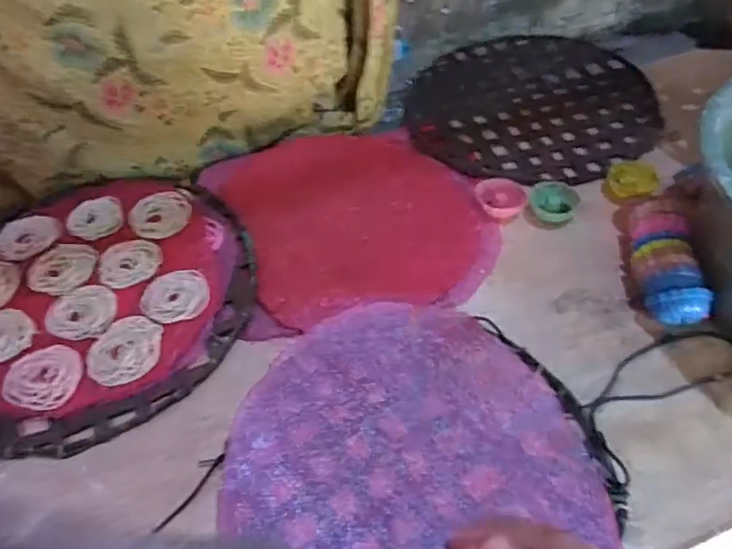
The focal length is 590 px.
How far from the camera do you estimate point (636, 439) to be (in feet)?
1.883

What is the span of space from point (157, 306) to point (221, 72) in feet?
1.155

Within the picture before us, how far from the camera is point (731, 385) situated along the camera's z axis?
0.614 meters

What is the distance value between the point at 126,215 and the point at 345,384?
394 millimetres

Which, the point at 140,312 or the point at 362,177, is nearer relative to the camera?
the point at 140,312

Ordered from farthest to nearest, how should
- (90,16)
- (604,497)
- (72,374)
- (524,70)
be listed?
(524,70) → (90,16) → (72,374) → (604,497)

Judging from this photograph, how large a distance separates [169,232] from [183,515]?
0.366 metres

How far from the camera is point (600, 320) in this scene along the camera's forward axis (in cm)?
67.1

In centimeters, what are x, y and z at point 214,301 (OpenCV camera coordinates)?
(-17.6, 3.2, 67.5)

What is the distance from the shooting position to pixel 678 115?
0.925m

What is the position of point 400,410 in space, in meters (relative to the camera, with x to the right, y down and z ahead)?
(0.034, 0.136, 0.595)

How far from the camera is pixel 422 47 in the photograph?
108.2cm

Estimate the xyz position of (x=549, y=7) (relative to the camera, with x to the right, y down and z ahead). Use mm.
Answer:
(350, -512, 1156)

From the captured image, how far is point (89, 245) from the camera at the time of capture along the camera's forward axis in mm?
734

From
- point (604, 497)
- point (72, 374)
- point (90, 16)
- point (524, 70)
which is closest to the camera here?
point (604, 497)

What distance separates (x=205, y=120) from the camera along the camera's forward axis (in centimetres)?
88.1

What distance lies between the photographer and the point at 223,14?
0.762m

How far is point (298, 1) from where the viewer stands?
0.805m

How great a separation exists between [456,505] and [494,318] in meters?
0.224

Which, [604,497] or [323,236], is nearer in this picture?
[604,497]

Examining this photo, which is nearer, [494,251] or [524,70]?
[494,251]

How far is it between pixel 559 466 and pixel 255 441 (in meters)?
0.285

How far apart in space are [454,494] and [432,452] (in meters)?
0.043
